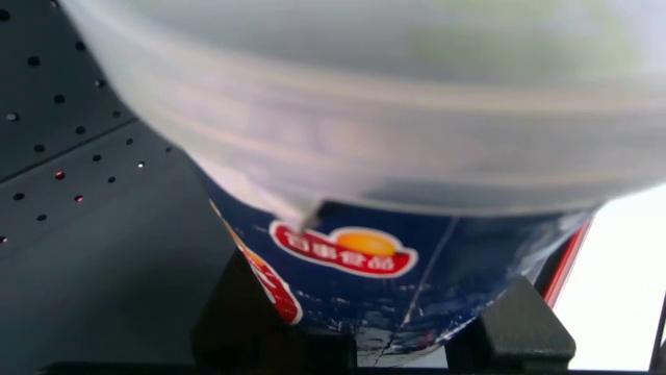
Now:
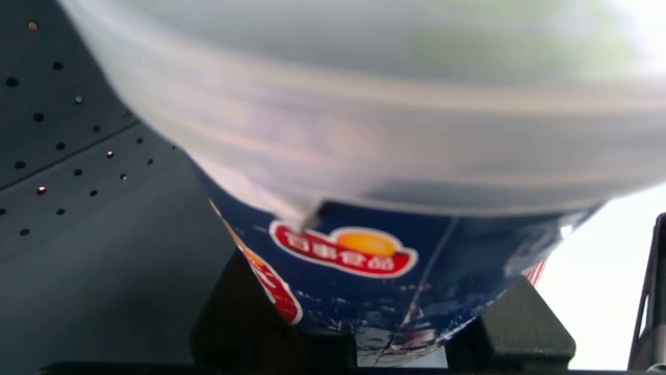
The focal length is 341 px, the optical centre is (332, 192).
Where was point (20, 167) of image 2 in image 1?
[39, 150]
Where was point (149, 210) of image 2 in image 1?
[166, 199]
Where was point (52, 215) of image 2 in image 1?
[69, 200]
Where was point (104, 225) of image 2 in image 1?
[121, 213]
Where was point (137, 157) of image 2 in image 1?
[156, 145]
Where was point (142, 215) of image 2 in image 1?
[158, 203]
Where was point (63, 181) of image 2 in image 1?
[82, 167]
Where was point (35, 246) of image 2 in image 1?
[52, 232]
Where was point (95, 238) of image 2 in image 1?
[111, 225]
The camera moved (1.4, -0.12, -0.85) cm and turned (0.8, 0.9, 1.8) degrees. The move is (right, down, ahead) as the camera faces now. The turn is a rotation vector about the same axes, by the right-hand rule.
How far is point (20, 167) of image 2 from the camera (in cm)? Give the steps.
Match in image 1: (39, 150)
Lens distortion: small
With the camera's turn undone = (39, 150) rotated by (-0.8, -0.9, -1.8) degrees = (29, 164)
Parallax in x = 29 - 20 = 9 px, too small to triangulate
Estimated depth ≈ 22.8 cm
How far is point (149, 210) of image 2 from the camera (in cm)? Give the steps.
Match in image 1: (166, 199)
Lens distortion: small
With the camera's turn undone = (166, 199) rotated by (-0.8, -0.9, -1.8) degrees = (160, 209)
Parallax in x = 160 - 149 = 11 px
Pixels from centre = 160 - 332 = -172 px
Depth = (focal length * move right - pixels from centre * move ahead) / parallax = (341 * 1.4 - (-172) * (-0.85)) / 11 = (477.4 - 146.2) / 11 = 331.2 / 11 = 30.1 cm
